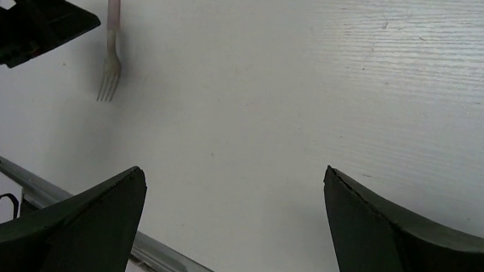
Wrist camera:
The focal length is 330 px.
how far is the silver fork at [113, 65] in front of gripper along the direction its pointing
Answer in millimetres. Digits only. 293
Left of the end effector or right of it, where's the silver fork? left
